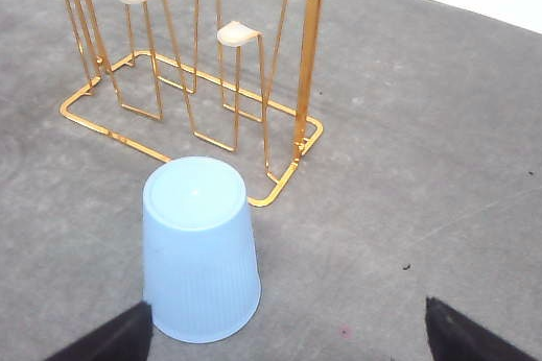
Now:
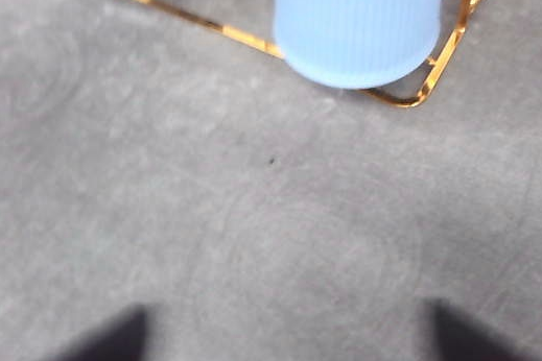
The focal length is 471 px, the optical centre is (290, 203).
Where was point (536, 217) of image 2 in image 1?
[332, 275]
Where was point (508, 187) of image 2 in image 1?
[316, 257]
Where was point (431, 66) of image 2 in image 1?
[276, 183]
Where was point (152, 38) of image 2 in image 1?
[81, 146]
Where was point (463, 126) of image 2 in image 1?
[292, 220]
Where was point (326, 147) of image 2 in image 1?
hidden
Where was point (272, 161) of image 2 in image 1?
hidden
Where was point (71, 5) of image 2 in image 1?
[16, 118]
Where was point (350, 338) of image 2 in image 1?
[208, 348]
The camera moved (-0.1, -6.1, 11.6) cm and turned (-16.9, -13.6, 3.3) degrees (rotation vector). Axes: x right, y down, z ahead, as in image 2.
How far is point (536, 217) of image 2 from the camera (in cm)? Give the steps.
Match in image 1: (332, 275)
Lens distortion: small
With the camera's turn undone = (332, 275) rotated by (16.9, 13.6, -3.3) degrees = (450, 128)
Shift in y = 128 - 217 = -89 px
Pixels from centre = 128 - 203 = -75 px
Depth = (focal length * move down - pixels from centre * move ahead) / shift = (471 * (-6.1) - (-75) * 11.6) / (-89) = (-2873.1 - (-870)) / (-89) = -2003.1 / (-89) = 22.5 cm
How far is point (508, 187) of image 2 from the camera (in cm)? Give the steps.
Match in image 1: (316, 257)
Lens distortion: small
With the camera's turn undone = (316, 257) rotated by (16.9, 13.6, -3.3) degrees = (433, 110)
Shift in y = 110 - 187 = -77 px
Pixels from centre = 110 - 203 = -93 px
Depth = (focal length * move down - pixels from centre * move ahead) / shift = (471 * (-6.1) - (-93) * 11.6) / (-77) = (-2873.1 - (-1078.8)) / (-77) = -1794.3 / (-77) = 23.3 cm
